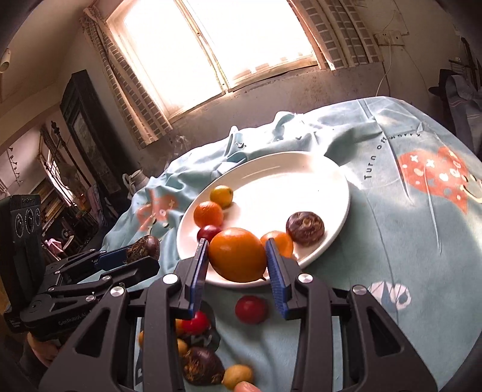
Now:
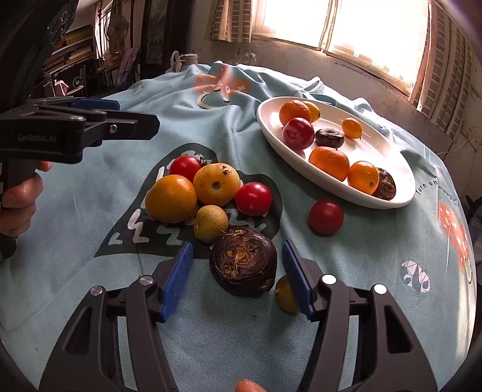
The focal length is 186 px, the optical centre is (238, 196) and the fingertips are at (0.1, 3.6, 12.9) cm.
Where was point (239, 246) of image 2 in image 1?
[189, 362]
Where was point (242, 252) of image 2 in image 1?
[191, 365]
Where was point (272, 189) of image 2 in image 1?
[208, 310]
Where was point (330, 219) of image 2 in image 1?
[250, 314]
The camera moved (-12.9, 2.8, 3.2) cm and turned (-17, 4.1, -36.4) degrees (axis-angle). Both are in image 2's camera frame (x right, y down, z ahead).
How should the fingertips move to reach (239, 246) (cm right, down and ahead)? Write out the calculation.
In image 1: (189, 362)
Lens distortion: too large to triangulate
Estimated depth ≈ 11.3 cm
Right of the camera = (x - centre x) · depth / focal length = (239 - 238) · 11.3 / 186 = 0.1 cm
Down from the camera = (y - centre y) · depth / focal length = (246 - 196) · 11.3 / 186 = 3.0 cm
From the fingertips = (right, down, depth) - fingertips = (0.1, 3.0, 11.3) - (0.1, 3.6, 12.9) = (0.0, -0.6, -1.6) cm
Would closing now pinch that exact spot? yes
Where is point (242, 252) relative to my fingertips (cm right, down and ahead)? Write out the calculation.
In image 1: (191, 365)
Lens distortion: too large to triangulate
Estimated depth ≈ 11.0 cm
Right of the camera = (x - centre x) · depth / focal length = (242 - 238) · 11.0 / 186 = 0.2 cm
Down from the camera = (y - centre y) · depth / focal length = (252 - 196) · 11.0 / 186 = 3.3 cm
From the fingertips = (right, down, depth) - fingertips = (0.2, 3.3, 11.0) - (0.1, 3.6, 12.9) = (0.1, -0.3, -1.9) cm
Would closing now pinch that exact spot? yes
